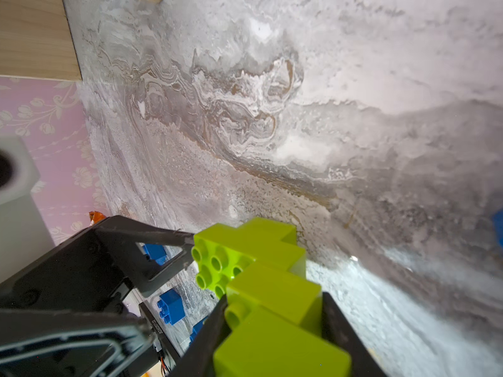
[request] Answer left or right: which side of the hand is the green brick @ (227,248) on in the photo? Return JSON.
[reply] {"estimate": "left"}
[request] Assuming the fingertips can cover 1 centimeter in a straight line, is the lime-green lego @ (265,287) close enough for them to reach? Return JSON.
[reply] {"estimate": false}
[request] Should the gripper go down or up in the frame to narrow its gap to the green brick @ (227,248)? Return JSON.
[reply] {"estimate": "up"}
